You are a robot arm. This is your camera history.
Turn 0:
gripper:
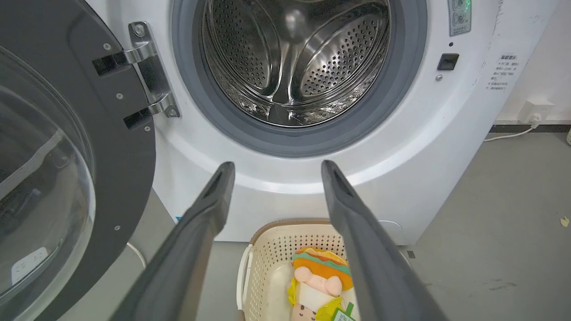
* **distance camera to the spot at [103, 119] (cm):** 26.2
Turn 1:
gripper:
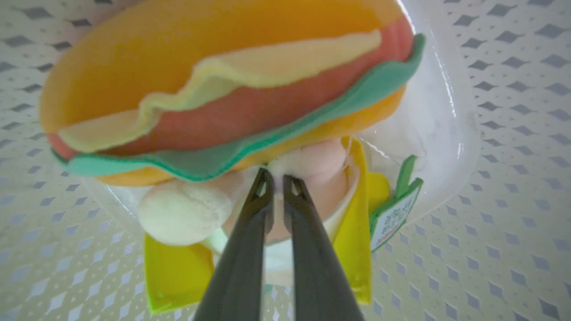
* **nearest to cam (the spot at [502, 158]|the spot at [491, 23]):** spot at [491, 23]
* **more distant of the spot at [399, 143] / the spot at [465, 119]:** spot at [399, 143]
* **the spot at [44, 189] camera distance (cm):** 12.4
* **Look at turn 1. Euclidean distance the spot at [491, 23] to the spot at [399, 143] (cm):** 7.7
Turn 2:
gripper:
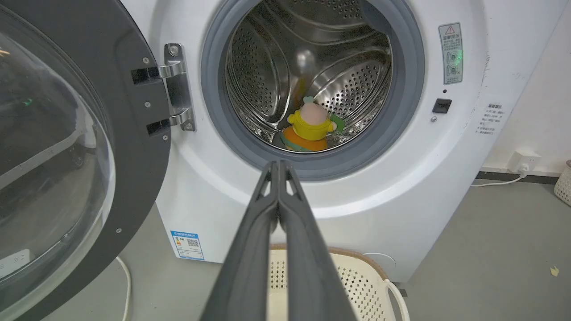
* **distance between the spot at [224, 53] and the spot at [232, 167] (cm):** 20.7
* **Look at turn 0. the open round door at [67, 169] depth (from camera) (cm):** 23.8
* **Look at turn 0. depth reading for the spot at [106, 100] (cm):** 25.9
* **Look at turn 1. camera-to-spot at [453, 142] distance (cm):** 13.5
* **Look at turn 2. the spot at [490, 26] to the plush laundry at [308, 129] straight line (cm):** 41.3
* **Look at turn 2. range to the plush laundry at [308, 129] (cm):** 61.3
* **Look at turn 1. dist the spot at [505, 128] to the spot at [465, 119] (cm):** 2.0
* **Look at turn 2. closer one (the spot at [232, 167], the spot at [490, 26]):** spot at [490, 26]
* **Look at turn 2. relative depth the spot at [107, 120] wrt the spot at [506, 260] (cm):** -36.9
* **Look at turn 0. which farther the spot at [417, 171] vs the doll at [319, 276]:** doll at [319, 276]
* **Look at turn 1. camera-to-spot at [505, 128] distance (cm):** 10.9
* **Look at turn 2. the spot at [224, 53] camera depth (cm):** 32.9
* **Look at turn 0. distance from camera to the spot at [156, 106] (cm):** 32.2
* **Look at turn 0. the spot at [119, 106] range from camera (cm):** 27.4
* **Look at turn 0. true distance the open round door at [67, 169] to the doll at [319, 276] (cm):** 46.0
